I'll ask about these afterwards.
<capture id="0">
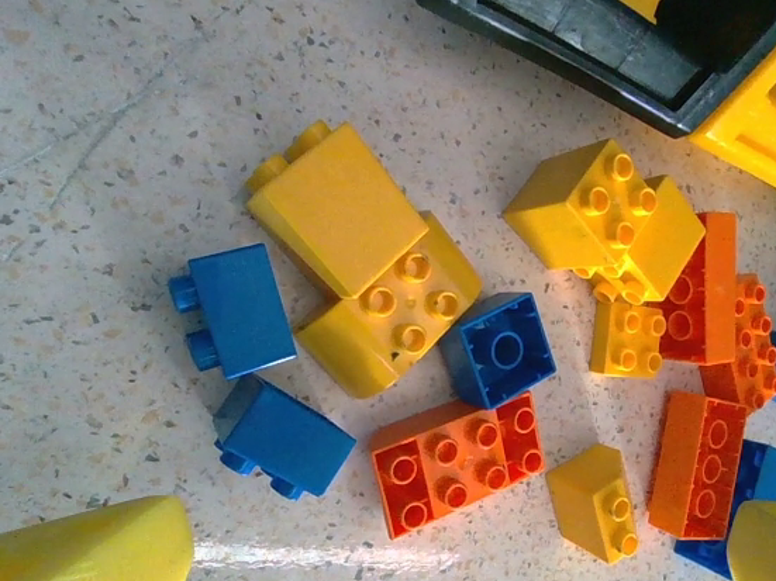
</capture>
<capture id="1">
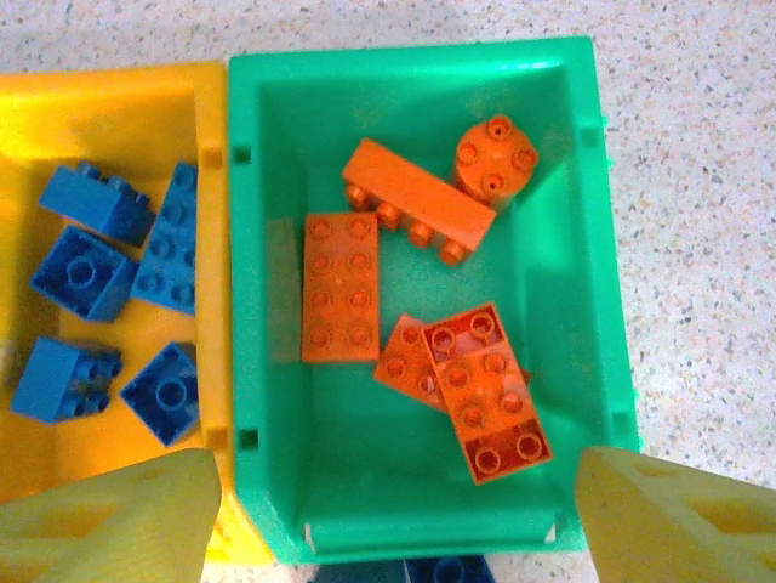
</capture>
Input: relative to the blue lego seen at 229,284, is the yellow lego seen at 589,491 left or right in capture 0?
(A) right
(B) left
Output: (A) right
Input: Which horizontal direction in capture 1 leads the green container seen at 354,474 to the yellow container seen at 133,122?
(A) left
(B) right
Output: (A) left
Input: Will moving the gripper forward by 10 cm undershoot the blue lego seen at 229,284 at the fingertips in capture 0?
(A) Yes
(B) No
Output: (B) No
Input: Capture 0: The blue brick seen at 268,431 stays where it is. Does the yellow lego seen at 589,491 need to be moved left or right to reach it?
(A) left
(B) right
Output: (A) left
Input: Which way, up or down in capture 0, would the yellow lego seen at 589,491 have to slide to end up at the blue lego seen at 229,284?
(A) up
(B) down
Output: (A) up
